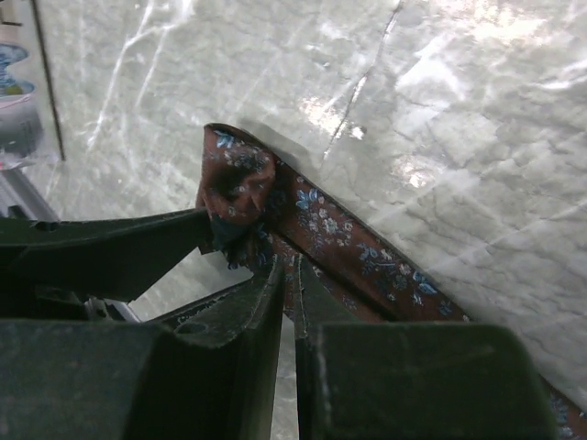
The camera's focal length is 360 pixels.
Q1. I'm checking: the surface at (547, 359) further than 6.8 centimetres from the camera? Reply YES or NO.
A1. NO.

Q2. Camera-wise, the surface at (204, 322) or the surface at (113, 212), which is closer?
A2. The surface at (204, 322).

Q3. Estimate how far from the lens the surface at (346, 317) is. Roughly is fine. Write numbers in words.
A3. Eight centimetres.

Q4. How far is the surface at (113, 212) from the surface at (183, 60)? Roughly is fine. Write numbers in words.
A4. Sixteen centimetres.

Q5. Taking depth into account, what's the distance between the surface at (204, 322) and the surface at (439, 228)? Roughly is fine. Write numbers in words.
A5. Ten centimetres.

